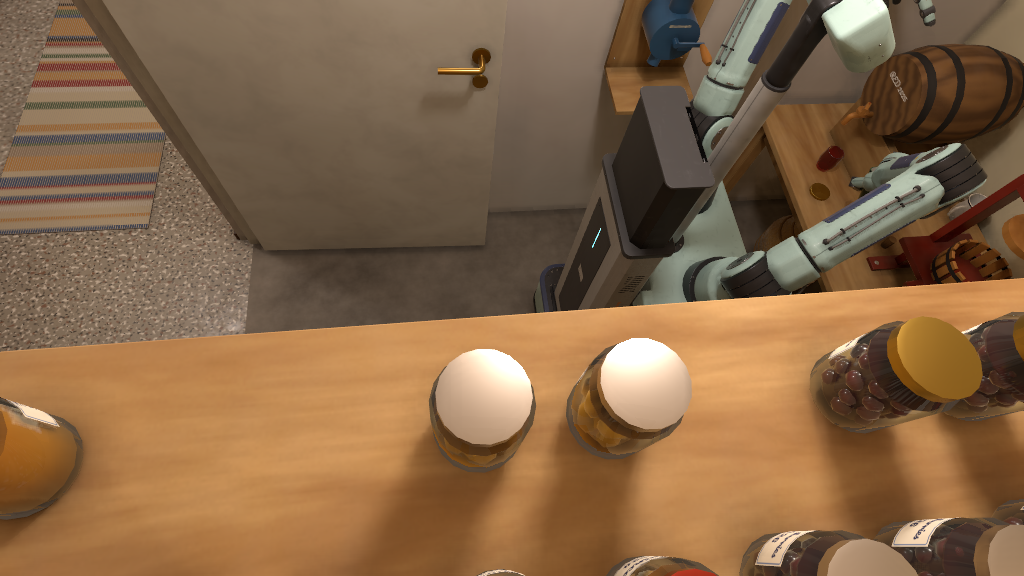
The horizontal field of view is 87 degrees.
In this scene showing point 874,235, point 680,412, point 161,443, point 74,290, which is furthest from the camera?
point 74,290

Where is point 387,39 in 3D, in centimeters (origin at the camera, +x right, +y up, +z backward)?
(-31.2, 62.3, -136.6)

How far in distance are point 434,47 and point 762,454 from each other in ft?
4.194

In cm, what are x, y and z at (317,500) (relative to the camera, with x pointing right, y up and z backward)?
(-14.4, -15.8, -40.5)

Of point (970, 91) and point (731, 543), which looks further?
point (970, 91)

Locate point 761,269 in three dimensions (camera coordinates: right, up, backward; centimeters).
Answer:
(53.4, 4.0, -116.7)

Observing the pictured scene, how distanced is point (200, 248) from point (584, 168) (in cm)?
160.9

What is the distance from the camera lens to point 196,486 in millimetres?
401

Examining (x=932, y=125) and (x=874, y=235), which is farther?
(x=932, y=125)

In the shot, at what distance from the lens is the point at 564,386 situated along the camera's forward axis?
0.459m

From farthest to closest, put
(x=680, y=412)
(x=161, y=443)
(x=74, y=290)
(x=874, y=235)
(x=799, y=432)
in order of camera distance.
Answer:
(x=74, y=290) > (x=874, y=235) > (x=799, y=432) > (x=161, y=443) > (x=680, y=412)

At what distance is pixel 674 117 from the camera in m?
1.086

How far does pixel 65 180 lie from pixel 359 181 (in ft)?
4.718

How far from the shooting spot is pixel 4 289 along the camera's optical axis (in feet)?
6.866

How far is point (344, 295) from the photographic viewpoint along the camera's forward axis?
7.249 ft

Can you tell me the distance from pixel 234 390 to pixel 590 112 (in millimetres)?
1727

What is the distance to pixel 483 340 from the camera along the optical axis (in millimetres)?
470

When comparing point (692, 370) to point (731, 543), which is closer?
point (731, 543)

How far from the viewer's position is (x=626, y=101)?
167.0 cm

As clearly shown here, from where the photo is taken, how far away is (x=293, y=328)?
2131 millimetres

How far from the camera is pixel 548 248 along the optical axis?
239.1 cm

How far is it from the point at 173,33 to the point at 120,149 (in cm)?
143.0

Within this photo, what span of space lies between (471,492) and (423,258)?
1.948m
